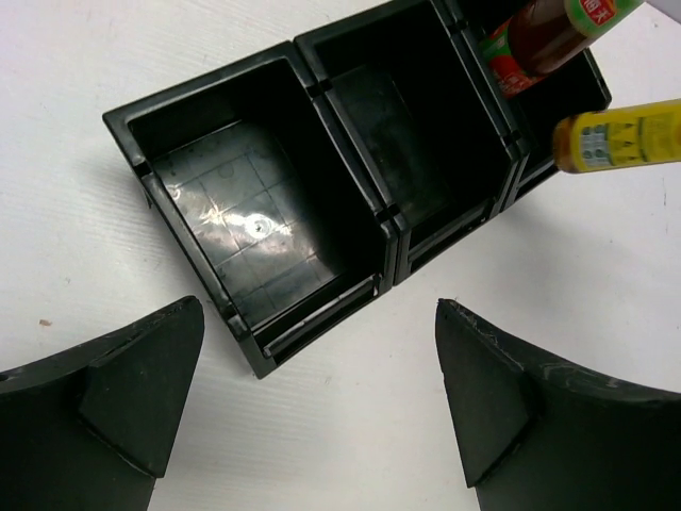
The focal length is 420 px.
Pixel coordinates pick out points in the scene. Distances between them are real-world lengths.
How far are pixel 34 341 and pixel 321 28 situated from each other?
0.270 meters

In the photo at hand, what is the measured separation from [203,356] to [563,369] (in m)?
0.261

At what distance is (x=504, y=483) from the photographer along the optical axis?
8.8 centimetres

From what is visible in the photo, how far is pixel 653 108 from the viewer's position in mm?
262

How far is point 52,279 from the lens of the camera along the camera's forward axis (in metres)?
0.271

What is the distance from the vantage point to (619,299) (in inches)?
17.51

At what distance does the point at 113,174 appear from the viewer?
0.288 m

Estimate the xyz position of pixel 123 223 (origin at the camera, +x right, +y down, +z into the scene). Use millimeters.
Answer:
(-144, -25, 288)

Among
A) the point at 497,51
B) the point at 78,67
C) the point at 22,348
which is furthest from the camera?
the point at 497,51

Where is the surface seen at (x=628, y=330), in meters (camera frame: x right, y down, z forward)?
(0.319, 0.077, 0.446)

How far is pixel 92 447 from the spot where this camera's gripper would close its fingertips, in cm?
8.2

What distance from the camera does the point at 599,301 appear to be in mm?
435

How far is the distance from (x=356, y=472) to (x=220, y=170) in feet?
0.846

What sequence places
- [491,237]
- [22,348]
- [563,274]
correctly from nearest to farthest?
[22,348] < [491,237] < [563,274]

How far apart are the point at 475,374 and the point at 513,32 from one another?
290 mm

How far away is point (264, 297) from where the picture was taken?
12.46 inches

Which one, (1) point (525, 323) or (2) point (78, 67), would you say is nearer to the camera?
(2) point (78, 67)

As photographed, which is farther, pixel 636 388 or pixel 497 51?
pixel 497 51

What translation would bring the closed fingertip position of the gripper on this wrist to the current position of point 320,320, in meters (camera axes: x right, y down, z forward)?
(-0.003, 0.026, 0.145)

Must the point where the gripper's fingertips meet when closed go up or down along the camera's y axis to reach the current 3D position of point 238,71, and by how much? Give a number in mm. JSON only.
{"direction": "up", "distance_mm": 126}

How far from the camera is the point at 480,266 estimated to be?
0.386 m

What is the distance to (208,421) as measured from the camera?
29.7 centimetres

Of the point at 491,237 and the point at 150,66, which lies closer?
the point at 150,66

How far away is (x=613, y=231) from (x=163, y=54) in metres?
0.469

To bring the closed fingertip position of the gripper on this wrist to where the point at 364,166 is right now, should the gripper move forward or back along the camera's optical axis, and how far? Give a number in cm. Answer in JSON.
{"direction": "forward", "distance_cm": 11.5}

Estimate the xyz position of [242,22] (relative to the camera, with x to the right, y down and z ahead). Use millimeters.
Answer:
(-71, -186, 326)

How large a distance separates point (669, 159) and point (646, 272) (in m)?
0.254
